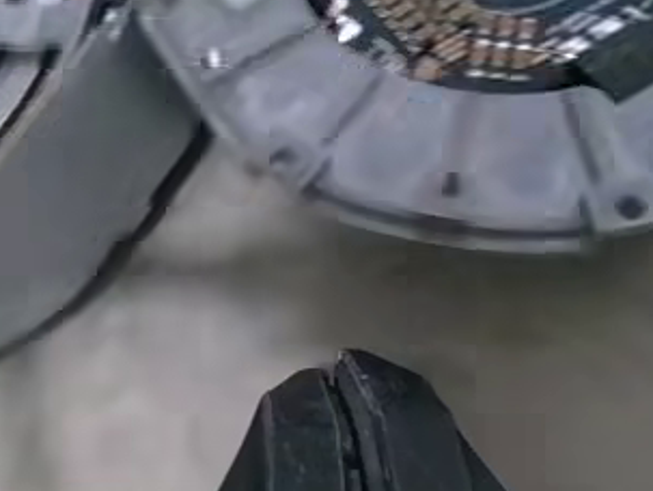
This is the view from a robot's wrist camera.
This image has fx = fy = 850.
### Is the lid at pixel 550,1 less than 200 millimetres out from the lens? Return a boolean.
true

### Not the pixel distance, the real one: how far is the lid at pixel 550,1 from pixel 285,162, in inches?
about 1.7 inches

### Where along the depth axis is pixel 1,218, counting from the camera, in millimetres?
about 112 millimetres

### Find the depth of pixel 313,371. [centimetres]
about 8.6 centimetres

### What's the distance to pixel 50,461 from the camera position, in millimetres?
about 118 millimetres

